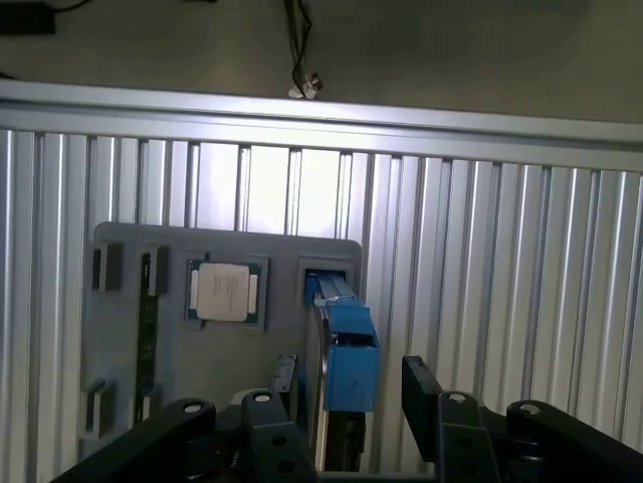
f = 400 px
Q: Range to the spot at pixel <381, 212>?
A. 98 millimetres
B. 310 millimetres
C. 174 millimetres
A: B
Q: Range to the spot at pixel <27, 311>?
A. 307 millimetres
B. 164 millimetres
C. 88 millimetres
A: A
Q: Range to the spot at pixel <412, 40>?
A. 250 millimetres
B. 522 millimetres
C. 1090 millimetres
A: C
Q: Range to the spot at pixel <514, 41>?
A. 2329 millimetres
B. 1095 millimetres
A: B
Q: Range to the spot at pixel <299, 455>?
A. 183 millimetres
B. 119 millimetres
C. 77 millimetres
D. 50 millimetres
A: C
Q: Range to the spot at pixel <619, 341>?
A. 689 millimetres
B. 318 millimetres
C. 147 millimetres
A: B
